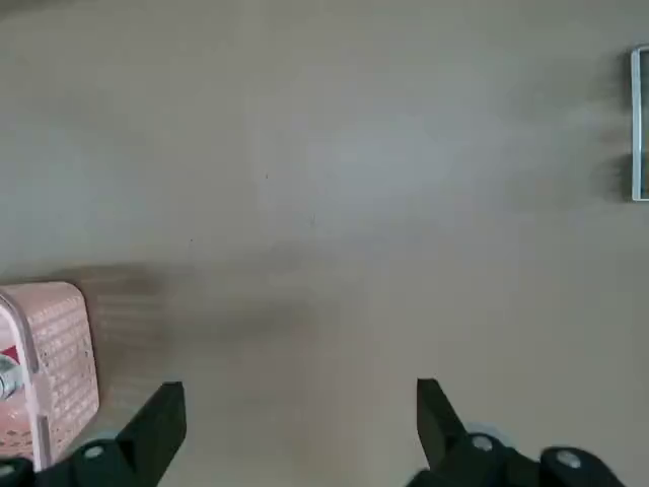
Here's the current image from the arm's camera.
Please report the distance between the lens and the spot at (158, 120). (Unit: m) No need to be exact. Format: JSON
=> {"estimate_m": 0.59}
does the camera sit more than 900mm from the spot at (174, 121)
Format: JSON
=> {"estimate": false}
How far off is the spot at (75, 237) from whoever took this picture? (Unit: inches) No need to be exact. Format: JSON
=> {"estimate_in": 24}
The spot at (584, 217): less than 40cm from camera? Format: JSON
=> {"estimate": false}
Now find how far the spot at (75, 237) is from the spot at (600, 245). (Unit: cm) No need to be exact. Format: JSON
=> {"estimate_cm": 83}
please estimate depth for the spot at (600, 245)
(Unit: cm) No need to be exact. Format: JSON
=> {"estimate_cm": 62}
